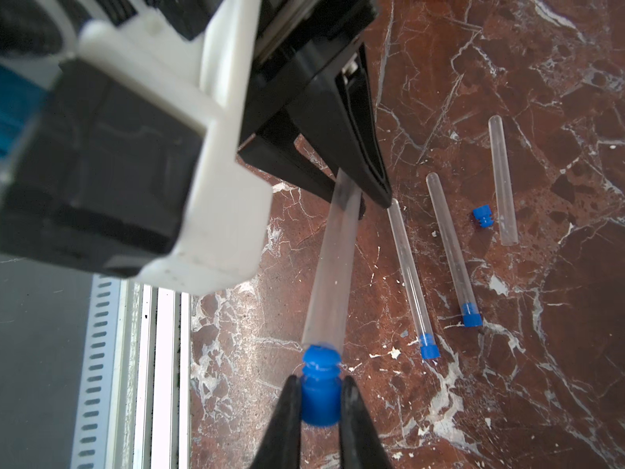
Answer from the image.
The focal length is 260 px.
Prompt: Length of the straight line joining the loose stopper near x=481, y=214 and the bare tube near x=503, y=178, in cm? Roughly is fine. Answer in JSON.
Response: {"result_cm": 5}

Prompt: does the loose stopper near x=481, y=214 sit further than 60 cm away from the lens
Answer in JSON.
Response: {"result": false}

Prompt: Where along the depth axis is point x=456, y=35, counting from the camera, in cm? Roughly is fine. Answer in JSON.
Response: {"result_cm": 37}

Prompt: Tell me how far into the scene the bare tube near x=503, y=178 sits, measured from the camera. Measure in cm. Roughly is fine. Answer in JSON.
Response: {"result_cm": 29}

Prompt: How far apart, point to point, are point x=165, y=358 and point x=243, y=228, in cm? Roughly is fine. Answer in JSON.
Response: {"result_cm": 31}

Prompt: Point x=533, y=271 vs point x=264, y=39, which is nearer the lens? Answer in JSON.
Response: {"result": "point x=264, y=39"}

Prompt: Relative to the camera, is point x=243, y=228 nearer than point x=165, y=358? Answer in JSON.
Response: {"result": true}

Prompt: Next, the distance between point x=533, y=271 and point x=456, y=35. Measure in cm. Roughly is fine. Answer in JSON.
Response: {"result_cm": 31}

